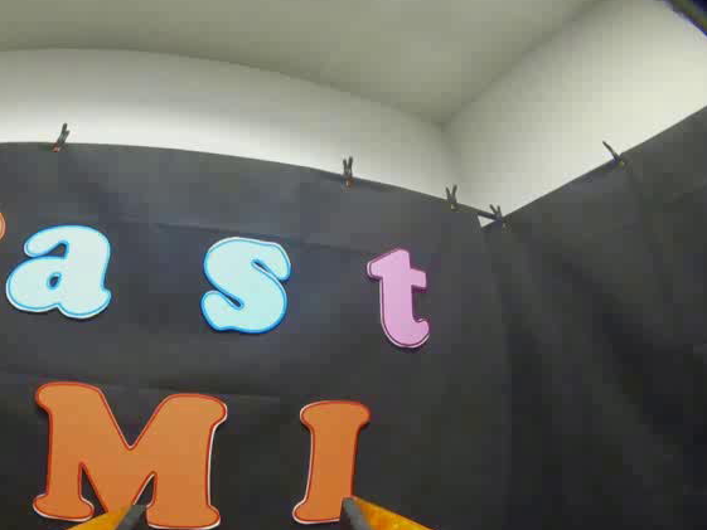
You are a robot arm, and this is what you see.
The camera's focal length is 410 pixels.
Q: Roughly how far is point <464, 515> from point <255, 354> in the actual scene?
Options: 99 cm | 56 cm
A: 56 cm
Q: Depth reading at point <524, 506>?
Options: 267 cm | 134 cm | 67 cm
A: 67 cm
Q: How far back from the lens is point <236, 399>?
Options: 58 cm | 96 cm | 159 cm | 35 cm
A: 58 cm
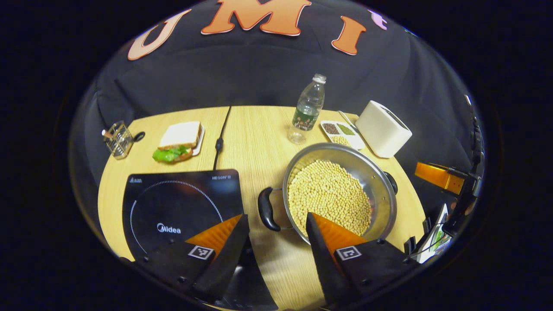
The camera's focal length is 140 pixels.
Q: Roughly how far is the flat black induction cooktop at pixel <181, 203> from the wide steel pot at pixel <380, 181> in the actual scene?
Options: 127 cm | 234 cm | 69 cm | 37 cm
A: 37 cm
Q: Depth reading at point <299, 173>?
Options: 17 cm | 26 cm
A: 26 cm
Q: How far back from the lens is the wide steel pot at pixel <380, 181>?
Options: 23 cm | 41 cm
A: 23 cm
